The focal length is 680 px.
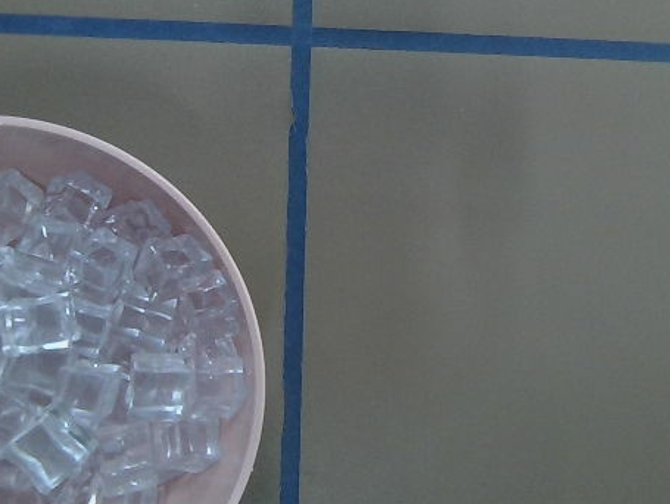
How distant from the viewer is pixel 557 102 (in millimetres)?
358

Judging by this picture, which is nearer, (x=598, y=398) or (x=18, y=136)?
(x=18, y=136)

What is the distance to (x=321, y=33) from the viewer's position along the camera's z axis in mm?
355

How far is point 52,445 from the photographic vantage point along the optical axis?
29.5 cm

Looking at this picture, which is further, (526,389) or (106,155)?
(526,389)

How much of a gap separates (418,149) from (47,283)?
19.0 centimetres

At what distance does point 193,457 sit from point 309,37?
0.214m

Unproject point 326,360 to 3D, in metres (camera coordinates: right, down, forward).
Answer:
(-0.005, 0.057, 0.356)

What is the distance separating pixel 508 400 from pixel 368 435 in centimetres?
7.7

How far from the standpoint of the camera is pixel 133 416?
300mm

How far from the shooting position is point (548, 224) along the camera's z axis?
0.359 m

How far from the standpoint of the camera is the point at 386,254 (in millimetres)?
357

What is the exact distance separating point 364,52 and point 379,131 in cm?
4.2

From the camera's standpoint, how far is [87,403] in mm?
297

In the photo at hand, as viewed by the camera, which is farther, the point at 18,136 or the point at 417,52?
the point at 417,52

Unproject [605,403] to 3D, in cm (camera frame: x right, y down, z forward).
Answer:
(14.6, 8.1, 36.0)

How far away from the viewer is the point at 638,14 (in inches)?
14.14

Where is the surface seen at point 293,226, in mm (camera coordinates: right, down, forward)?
(-21, -13, 355)

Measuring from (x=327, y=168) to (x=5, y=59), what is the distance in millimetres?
171

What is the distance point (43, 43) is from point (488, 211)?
0.243 meters

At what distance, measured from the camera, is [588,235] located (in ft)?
1.179
